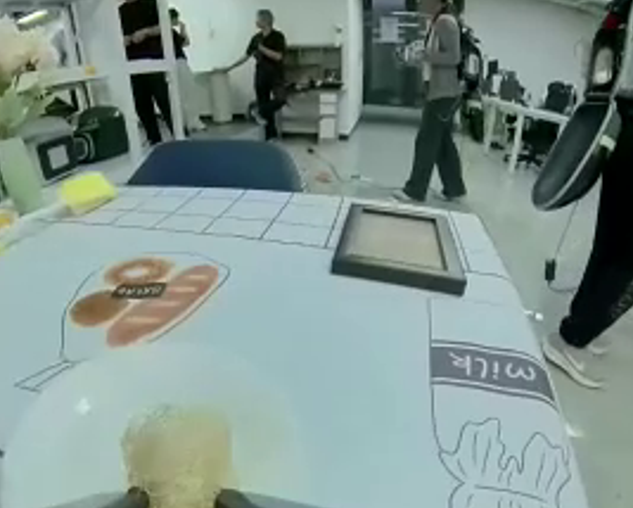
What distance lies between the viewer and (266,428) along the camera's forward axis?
0.562 ft

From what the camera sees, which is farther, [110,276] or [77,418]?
[110,276]

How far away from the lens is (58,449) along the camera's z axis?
0.430ft

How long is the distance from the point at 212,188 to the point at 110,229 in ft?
0.602

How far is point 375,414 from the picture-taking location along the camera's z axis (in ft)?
0.635

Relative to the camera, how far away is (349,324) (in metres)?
0.264

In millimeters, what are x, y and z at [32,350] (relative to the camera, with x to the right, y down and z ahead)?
(-203, 66, 197)

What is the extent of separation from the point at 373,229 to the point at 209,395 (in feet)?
0.856

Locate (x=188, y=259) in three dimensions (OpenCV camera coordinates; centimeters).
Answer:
(-12.2, 0.4, 33.4)

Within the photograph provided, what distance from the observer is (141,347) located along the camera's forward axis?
0.670 feet

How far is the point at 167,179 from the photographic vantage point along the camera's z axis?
0.582 m

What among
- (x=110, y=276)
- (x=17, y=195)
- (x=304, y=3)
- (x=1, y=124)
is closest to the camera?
(x=110, y=276)

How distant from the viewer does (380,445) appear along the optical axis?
0.576ft

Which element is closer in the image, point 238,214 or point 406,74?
point 238,214

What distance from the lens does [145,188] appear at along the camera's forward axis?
1.778 feet

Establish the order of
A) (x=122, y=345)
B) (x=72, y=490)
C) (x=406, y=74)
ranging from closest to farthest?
(x=72, y=490) < (x=122, y=345) < (x=406, y=74)

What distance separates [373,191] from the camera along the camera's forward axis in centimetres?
321.1

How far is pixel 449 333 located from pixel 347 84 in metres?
5.049

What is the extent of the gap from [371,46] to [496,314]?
5.749 metres

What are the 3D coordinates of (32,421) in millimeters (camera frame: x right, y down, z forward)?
(-150, 90, 138)

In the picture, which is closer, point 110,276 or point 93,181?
point 110,276

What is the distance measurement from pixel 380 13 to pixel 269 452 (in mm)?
6028

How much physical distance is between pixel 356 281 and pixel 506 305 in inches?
5.01
